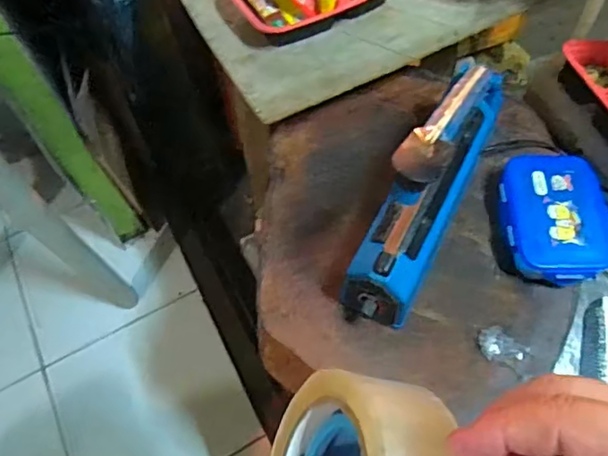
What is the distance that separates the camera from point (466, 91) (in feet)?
1.755

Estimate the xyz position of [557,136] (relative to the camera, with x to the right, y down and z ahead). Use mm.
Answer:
(331, -120, 706)

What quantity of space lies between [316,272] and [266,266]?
0.179ft

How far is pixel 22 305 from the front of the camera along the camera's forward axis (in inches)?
56.31

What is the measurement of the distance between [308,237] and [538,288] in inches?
10.09

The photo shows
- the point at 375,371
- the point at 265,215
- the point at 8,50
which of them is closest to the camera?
the point at 375,371

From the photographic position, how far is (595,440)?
0.605ft

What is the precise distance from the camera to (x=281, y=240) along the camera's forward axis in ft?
2.091

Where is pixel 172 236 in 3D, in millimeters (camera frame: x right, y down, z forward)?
(-342, 18, 1503)

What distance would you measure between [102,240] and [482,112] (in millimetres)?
1104

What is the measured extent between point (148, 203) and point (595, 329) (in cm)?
111.7

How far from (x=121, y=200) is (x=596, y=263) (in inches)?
41.94

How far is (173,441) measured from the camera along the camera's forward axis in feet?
4.194

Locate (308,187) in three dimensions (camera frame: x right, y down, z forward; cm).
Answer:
(0.8, -5.1, 67.5)

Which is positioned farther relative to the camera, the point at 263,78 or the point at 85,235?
the point at 85,235

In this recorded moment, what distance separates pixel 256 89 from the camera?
26.74 inches

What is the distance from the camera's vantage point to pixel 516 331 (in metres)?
0.580

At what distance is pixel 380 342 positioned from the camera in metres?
0.588

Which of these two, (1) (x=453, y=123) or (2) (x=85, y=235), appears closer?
(1) (x=453, y=123)

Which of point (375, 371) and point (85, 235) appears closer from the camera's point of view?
point (375, 371)

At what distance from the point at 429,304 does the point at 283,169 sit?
0.779ft

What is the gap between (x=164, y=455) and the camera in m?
1.267

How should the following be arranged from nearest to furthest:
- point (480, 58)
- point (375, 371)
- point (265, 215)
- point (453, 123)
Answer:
1. point (453, 123)
2. point (375, 371)
3. point (265, 215)
4. point (480, 58)
